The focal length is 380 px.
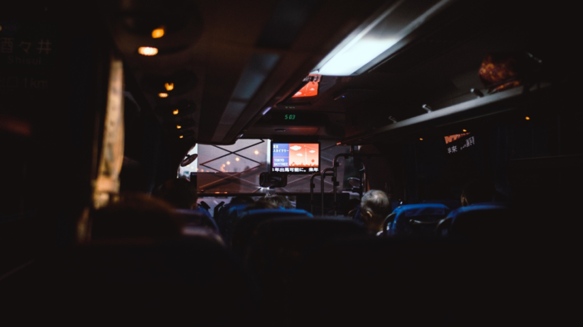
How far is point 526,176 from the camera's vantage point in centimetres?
462

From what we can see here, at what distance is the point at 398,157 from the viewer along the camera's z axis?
7.74m

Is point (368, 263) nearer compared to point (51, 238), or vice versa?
point (368, 263)

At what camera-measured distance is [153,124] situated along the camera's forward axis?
6.42 meters

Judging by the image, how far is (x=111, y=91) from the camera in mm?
3055

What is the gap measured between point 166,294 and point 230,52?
7.92ft

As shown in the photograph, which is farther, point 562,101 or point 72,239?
point 562,101

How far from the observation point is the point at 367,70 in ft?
14.1

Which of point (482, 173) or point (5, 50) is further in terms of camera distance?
point (482, 173)

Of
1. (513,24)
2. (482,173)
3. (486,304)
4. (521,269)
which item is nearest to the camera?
(486,304)

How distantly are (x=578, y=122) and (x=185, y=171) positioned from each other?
15.8 m

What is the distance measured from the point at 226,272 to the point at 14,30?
11.1 feet

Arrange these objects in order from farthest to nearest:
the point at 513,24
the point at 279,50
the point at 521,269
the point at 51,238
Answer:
the point at 513,24, the point at 279,50, the point at 51,238, the point at 521,269

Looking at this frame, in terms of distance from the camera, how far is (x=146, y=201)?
4.64 ft

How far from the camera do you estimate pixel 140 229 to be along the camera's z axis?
1365mm

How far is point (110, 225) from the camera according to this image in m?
1.36

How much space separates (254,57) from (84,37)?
4.21 feet

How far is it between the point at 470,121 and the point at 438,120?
34cm

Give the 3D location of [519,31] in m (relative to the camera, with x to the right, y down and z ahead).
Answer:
(2.46, -1.42, 4.06)

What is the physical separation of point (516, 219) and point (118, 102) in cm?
310

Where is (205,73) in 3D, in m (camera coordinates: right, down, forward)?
(-0.86, -0.90, 3.76)

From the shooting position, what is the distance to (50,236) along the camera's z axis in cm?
241

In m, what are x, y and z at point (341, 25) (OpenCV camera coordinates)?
(0.32, -0.89, 2.44)
